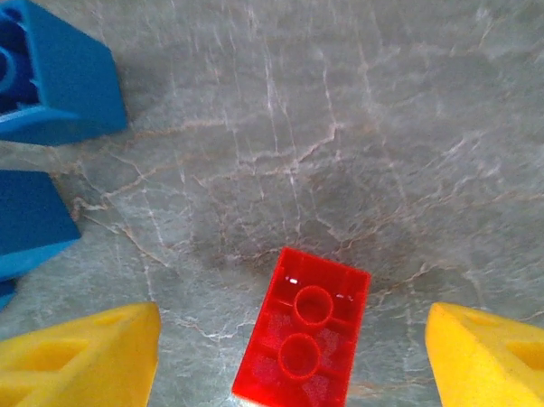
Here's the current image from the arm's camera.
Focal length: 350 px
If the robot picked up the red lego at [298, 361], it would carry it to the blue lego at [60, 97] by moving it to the left in the frame.
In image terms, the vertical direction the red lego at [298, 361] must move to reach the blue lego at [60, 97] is up.
